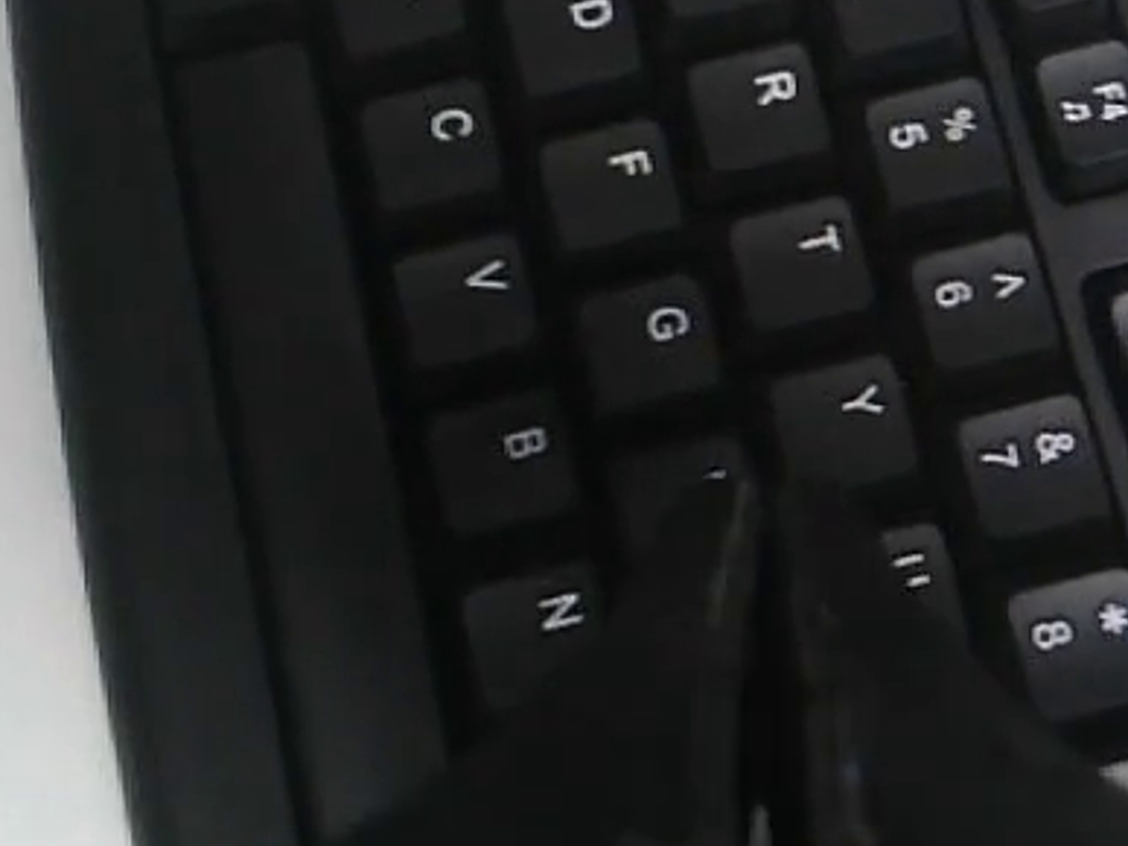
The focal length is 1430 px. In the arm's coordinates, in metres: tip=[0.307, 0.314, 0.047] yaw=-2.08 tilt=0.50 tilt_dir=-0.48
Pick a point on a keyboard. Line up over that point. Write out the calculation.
Keyboard: at (549, 53)
Going straight down, the gripper lands at: (758, 615)
Gap right in the picture: about -0.026 m
Gap up in the picture: about 0.062 m
Picture right, in the arm's axes = (cos(yaw), sin(yaw)) = (cos(-2.08), sin(-2.08)) = (-0.487, -0.873)
Picture up, in the arm's axes = (-sin(yaw), cos(yaw)) = (0.873, -0.487)
Move = gap right * picture right + gap up * picture up = -0.026 * (-0.487, -0.873) + 0.062 * (0.873, -0.487) = (0.067, -0.007) m
New position = tip + move = (0.307, 0.314) + (0.067, -0.007) = (0.374, 0.307) m
Distance to move = sqrt(0.067^2 + (-0.007)^2) = 0.067 m
Lined up before the move (within 0.02 m)? 0.067 >= 0.02, so no
